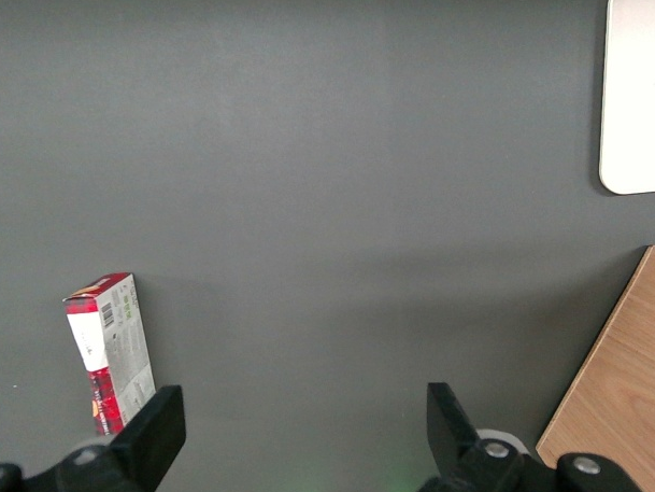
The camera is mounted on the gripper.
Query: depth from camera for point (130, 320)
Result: around 58.3 cm
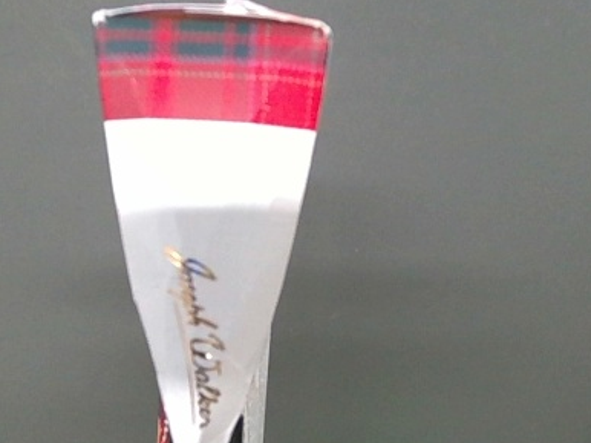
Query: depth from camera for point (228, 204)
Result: around 11.6 cm
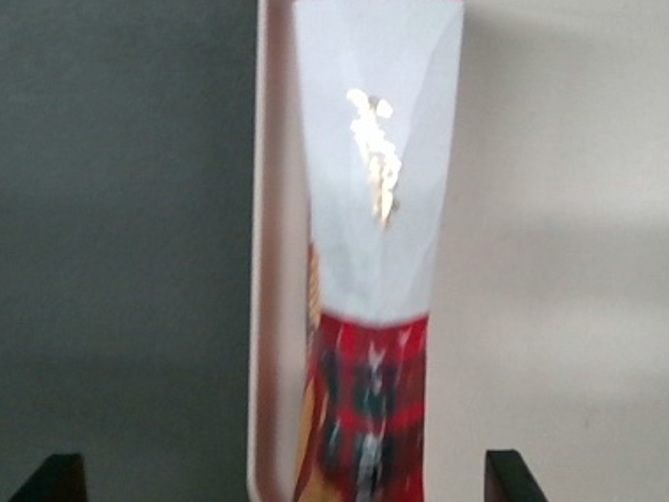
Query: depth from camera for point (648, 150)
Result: around 25.1 cm
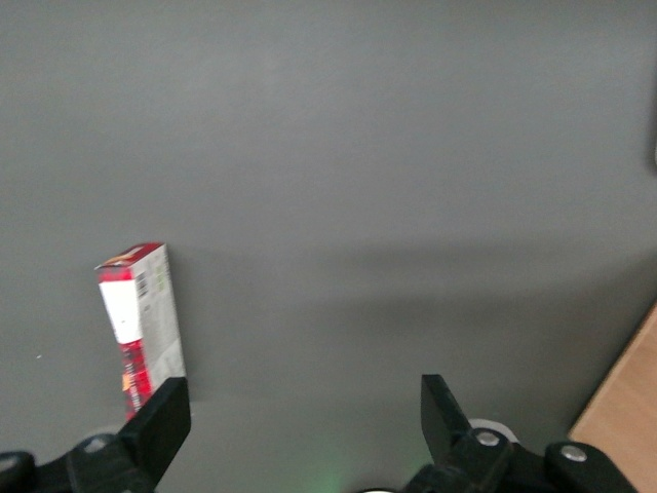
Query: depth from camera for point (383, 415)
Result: around 61.2 cm
